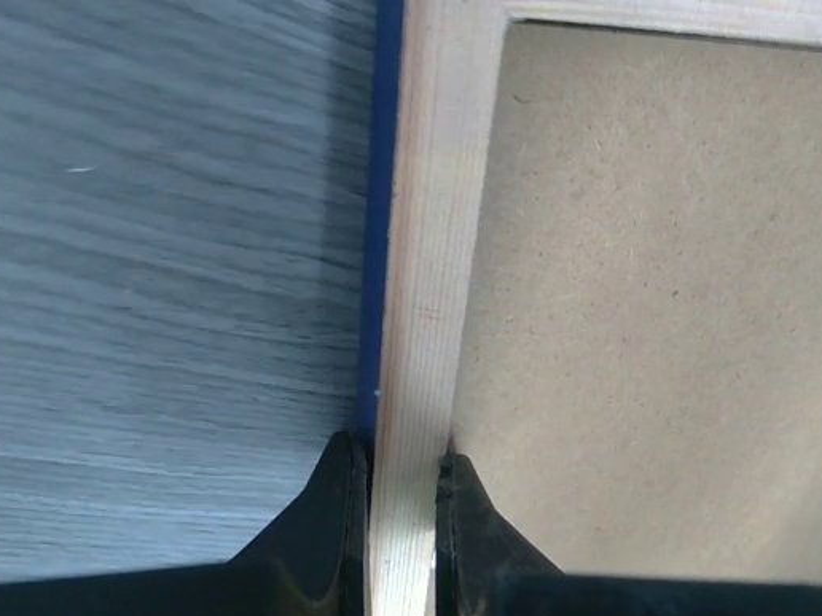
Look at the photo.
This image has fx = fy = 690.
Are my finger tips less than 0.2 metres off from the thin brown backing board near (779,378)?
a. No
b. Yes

b.

